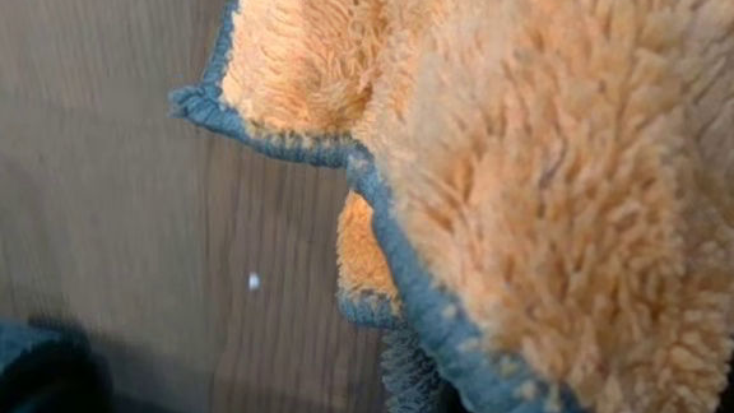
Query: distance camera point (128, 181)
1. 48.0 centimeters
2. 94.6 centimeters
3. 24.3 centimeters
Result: 1
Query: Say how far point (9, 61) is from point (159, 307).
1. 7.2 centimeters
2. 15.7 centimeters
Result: 2
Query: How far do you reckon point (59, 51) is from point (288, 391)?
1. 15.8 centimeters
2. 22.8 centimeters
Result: 2
